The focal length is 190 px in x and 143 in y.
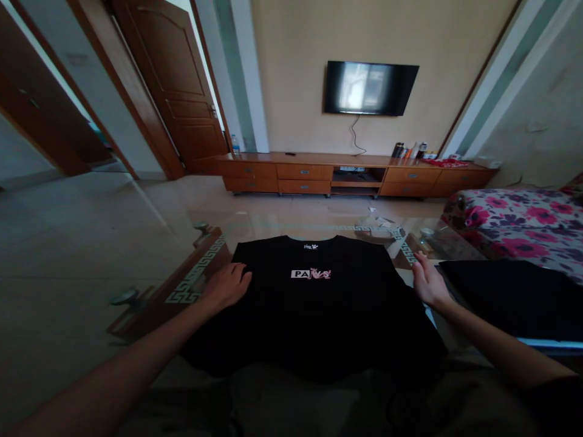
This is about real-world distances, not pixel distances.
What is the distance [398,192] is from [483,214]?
0.90 meters

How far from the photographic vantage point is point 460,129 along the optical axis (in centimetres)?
140.4

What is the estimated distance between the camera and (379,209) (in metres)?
1.69

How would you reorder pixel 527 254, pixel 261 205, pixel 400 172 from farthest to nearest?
pixel 261 205, pixel 400 172, pixel 527 254

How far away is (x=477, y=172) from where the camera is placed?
1.35 metres

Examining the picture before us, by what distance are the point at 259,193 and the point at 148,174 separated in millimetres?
1146

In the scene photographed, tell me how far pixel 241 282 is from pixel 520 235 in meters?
1.09

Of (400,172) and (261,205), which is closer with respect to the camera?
(400,172)

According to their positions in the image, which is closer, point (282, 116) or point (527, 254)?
point (527, 254)

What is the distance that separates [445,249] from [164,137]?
2.55 m

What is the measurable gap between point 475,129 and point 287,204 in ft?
5.91

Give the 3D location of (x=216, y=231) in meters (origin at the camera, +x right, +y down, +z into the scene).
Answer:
(-0.320, 0.075, 0.884)

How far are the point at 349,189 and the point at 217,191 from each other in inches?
50.33

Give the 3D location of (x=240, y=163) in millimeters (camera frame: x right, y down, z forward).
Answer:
(-405, -596, 1627)

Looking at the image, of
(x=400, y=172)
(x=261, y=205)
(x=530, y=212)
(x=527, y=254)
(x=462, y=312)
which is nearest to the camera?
(x=462, y=312)

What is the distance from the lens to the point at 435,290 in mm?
351

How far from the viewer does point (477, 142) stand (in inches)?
54.16

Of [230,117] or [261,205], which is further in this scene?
[261,205]

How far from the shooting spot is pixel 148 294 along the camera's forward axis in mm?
594

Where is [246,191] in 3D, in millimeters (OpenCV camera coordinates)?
(-408, -329, 1842)

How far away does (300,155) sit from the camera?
1755 millimetres

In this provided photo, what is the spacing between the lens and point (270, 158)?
181.4 centimetres

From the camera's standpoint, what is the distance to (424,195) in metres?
1.58
